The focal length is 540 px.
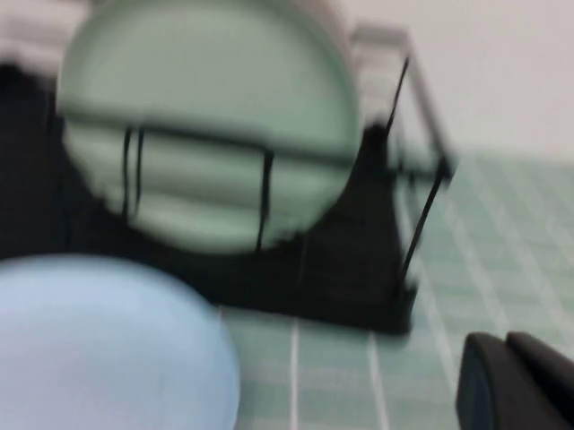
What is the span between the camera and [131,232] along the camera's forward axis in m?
0.39

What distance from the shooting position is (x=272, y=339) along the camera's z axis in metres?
0.35

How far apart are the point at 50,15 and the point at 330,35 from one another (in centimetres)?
35.6

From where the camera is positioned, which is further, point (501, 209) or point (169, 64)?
point (501, 209)

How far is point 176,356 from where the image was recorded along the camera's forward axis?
33.0cm

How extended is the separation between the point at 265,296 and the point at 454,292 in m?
0.16

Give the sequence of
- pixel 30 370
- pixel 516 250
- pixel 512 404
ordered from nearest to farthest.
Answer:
pixel 512 404 → pixel 30 370 → pixel 516 250

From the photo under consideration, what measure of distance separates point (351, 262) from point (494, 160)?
31.2cm

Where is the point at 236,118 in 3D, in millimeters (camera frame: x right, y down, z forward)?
(-28, -66, 347)

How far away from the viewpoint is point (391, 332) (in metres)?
0.36

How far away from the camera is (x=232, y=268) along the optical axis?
0.38 m

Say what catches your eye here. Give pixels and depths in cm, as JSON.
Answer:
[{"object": "rack", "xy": [359, 260], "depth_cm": 40.7}]

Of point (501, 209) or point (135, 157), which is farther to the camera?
point (501, 209)

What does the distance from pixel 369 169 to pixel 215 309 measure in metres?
0.22

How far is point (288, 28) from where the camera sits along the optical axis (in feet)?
1.05

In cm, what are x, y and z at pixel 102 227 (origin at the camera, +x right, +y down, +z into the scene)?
(-12.8, 0.4, 39.4)

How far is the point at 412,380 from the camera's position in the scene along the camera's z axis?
344 millimetres

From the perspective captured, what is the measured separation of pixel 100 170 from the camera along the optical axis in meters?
0.36
